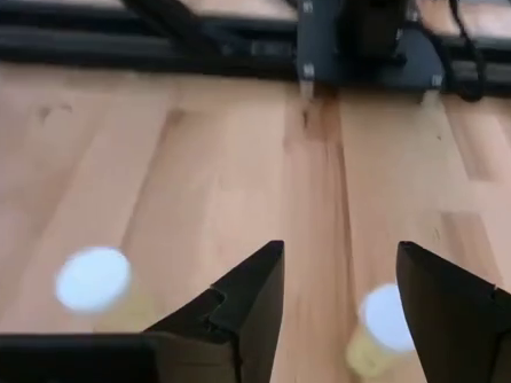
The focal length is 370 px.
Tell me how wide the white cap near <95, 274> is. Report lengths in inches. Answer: 1.1 inches
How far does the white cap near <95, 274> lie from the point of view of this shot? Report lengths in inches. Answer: 6.0 inches
